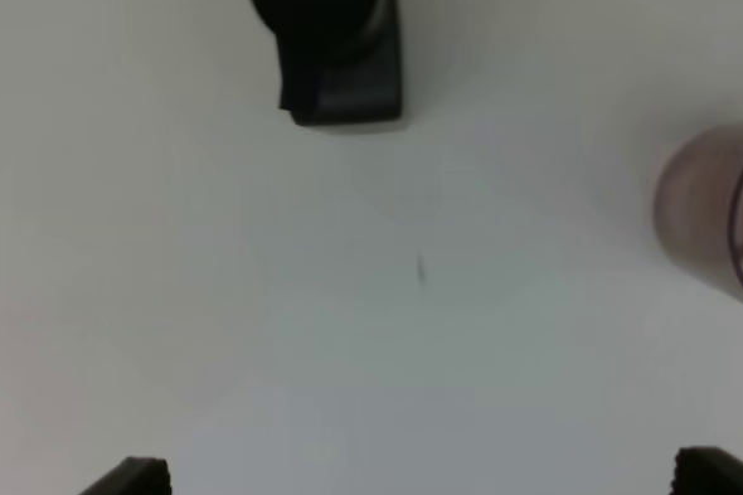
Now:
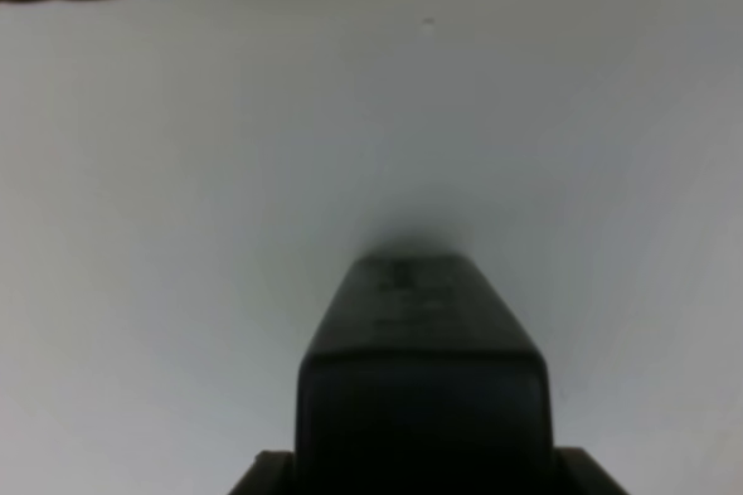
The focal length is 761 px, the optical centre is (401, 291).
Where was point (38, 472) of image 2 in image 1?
[136, 128]
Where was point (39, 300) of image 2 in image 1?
[139, 6]
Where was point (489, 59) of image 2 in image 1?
out of view
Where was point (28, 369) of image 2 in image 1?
[131, 55]
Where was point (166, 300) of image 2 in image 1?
[221, 6]
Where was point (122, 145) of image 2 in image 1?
out of view
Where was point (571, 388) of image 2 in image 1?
[490, 71]
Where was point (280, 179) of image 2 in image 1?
out of view
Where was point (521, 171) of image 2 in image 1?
out of view
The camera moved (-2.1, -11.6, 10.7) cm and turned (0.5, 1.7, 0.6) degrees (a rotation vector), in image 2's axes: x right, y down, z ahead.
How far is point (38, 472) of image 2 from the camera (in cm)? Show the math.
In image 1: (136, 128)
Lens distortion: small
Corrected for the turn = (136, 128) rotated by (-0.5, -1.7, -0.6) degrees = (109, 136)
Parallax in y = 136 - 472 = -336 px
Pixels from centre = 136 - 291 = -155 px
Depth = (focal length × move down - pixels from centre × move ahead) / parallax = (761 × (-11.6) - (-155) × 10.7) / (-336) = (-8827.6 - (-1658.5)) / (-336) = -7169.1 / (-336) = 21.3 cm
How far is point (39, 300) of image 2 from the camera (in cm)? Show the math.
In image 1: (139, 6)
Lens distortion: small
Corrected for the turn = (139, 6) rotated by (-0.5, -1.7, -0.6) degrees = (111, 13)
Parallax in y = 13 - 300 = -287 px
Pixels from centre = 13 - 291 = -278 px
Depth = (focal length × move down - pixels from centre × move ahead) / parallax = (761 × (-11.6) - (-278) × 10.7) / (-287) = (-8827.6 - (-2974.6)) / (-287) = -5853 / (-287) = 20.4 cm
